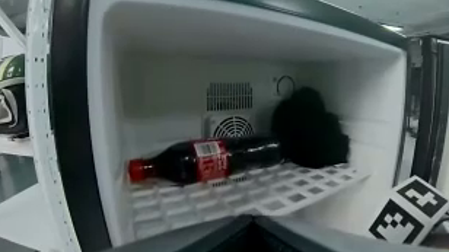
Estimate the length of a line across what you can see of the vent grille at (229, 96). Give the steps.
Real size ≈ 8.3 cm
Edge pixels: (207, 97), (252, 95)
Size in pixels = sqrt((252 - 207)^2 + (97 - 95)^2) = 45 px
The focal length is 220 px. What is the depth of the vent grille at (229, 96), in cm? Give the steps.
Depth = focal length * real size / size in pixels = 220 * 8.3 / 45 = 40.6 cm
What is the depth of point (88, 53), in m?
0.105
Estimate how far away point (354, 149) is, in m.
0.364
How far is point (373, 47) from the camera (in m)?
0.249
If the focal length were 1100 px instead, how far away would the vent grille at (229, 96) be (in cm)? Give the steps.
Depth = focal length * real size / size in pixels = 1100 * 8.3 / 45 = 202.9 cm
